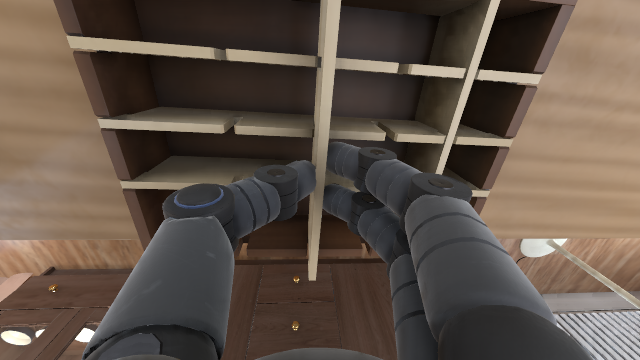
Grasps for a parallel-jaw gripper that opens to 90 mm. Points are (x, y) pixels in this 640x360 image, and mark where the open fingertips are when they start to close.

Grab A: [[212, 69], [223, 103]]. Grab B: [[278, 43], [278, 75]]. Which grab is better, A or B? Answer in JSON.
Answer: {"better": "B", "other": "misses"}

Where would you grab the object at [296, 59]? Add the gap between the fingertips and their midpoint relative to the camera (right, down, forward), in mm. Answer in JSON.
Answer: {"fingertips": [[278, 36], [278, 81]], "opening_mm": 29, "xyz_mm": [-31, -88, 165]}

